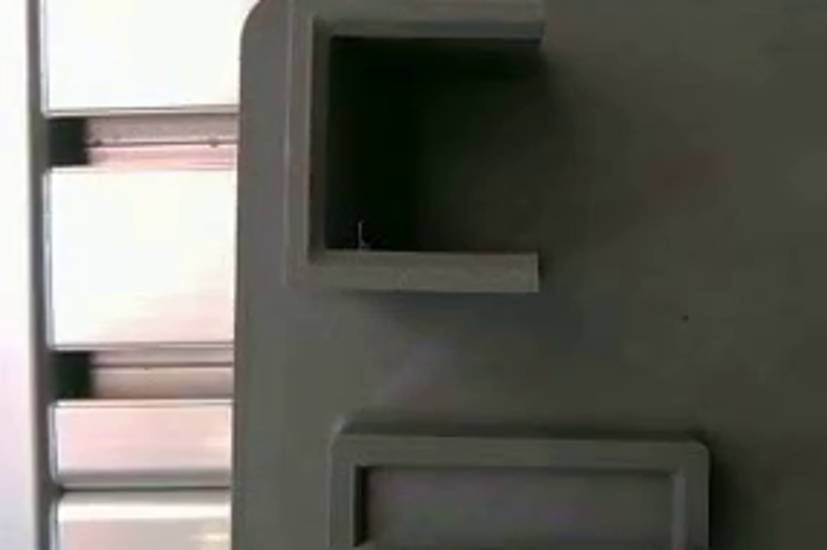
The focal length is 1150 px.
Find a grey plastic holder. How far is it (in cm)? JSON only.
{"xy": [409, 487], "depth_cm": 17.9}
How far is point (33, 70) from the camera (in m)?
0.196
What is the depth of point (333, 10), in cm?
15.2
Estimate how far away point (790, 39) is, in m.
0.187
